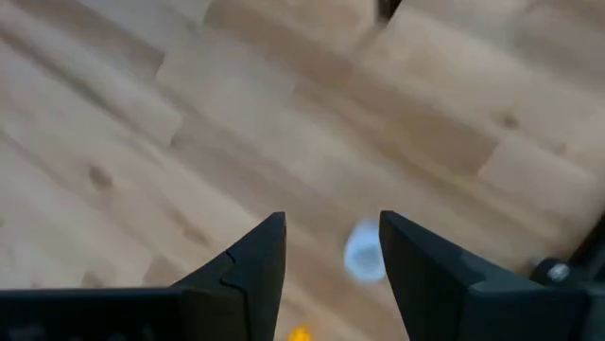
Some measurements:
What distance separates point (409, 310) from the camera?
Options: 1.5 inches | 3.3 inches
3.3 inches
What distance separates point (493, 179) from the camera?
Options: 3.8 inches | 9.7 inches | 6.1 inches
9.7 inches
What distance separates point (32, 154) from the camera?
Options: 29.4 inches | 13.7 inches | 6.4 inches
13.7 inches
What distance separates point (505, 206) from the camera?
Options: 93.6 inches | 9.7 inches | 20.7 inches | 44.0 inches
9.7 inches
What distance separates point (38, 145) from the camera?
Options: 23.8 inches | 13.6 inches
13.6 inches
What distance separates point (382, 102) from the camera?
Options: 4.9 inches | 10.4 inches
10.4 inches
